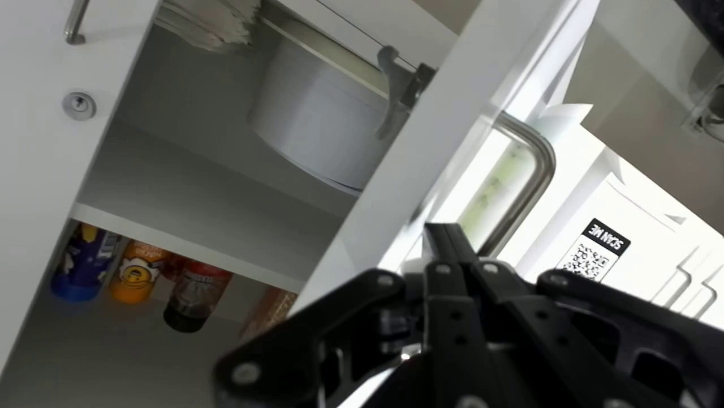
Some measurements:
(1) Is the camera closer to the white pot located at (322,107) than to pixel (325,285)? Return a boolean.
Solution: False
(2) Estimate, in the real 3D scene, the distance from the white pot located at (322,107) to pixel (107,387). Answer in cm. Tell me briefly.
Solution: The distance of the white pot located at (322,107) from pixel (107,387) is about 42.8 cm.
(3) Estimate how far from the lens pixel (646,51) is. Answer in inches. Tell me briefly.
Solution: Pixel (646,51) has a depth from the camera of 34.2 in.
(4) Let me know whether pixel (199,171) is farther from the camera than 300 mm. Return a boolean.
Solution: True
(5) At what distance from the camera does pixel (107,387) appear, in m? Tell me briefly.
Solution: Relative to the camera, pixel (107,387) sits at a depth of 0.508 m.
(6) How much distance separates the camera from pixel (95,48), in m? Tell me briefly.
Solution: Relative to the camera, pixel (95,48) sits at a depth of 0.323 m.
